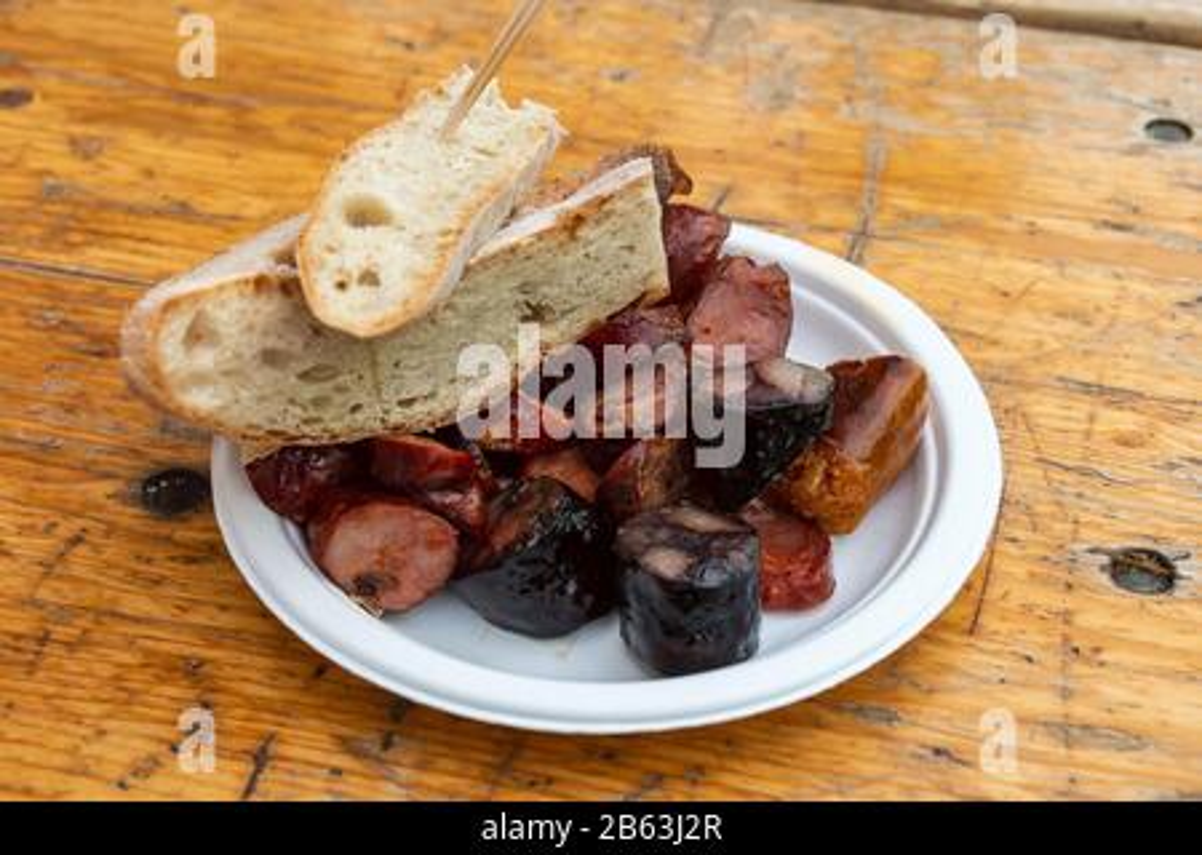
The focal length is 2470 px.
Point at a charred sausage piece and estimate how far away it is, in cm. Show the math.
Pixel: (861, 442)
Opposite edges: (816, 519), (909, 359)
Apparent span = √((909 - 816)² + (519 - 359)²) = 185 px
True span ≈ 4.9 cm
Depth = focal length × true span / apparent span = 2470 × 4.9 / 185 = 65.4 cm
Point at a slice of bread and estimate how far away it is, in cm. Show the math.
Pixel: (396, 375)
Opposite edges: (134, 386), (663, 252)
Apparent span = √((663 - 134)² + (386 - 252)²) = 546 px
True span ≈ 14.1 cm
Depth = focal length × true span / apparent span = 2470 × 14.1 / 546 = 63.8 cm
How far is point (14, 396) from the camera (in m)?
0.730
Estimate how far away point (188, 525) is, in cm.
68.2
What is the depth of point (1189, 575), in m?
0.669
